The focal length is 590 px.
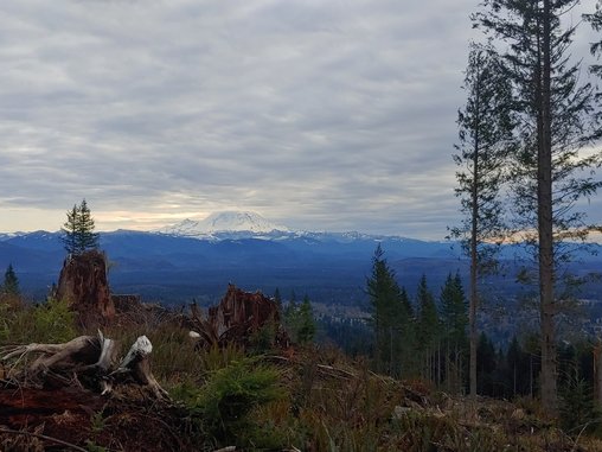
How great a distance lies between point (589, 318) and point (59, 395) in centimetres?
1552

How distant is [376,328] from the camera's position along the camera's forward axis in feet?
141

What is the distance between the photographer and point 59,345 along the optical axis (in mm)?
4218

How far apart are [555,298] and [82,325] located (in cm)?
1241

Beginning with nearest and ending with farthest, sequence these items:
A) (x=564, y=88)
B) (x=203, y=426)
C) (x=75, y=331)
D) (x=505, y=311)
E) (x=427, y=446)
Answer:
1. (x=203, y=426)
2. (x=427, y=446)
3. (x=75, y=331)
4. (x=564, y=88)
5. (x=505, y=311)

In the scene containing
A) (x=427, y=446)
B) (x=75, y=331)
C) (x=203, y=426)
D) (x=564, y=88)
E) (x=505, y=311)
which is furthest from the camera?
(x=505, y=311)

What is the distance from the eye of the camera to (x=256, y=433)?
11.6 ft

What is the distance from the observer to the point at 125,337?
19.6ft

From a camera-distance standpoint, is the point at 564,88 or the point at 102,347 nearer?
the point at 102,347

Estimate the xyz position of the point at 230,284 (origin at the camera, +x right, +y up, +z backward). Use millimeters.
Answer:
(-1064, -874, -8797)

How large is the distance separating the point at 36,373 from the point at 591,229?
1501cm

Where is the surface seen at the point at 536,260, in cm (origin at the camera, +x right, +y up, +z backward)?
(633, -93, -1615)

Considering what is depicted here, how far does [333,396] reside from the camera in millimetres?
5033

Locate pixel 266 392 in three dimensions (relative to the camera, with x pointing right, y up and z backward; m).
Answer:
(-0.21, -0.99, -3.51)

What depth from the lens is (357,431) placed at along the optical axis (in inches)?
162

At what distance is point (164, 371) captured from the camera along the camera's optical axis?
5.36 m

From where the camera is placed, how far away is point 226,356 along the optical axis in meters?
5.93

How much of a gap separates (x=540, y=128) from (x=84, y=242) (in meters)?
36.1

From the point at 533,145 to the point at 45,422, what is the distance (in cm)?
1492

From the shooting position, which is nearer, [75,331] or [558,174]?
[75,331]

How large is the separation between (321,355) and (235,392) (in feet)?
15.0

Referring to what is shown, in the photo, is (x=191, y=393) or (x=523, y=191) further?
(x=523, y=191)

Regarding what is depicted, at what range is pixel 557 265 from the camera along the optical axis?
15819 mm
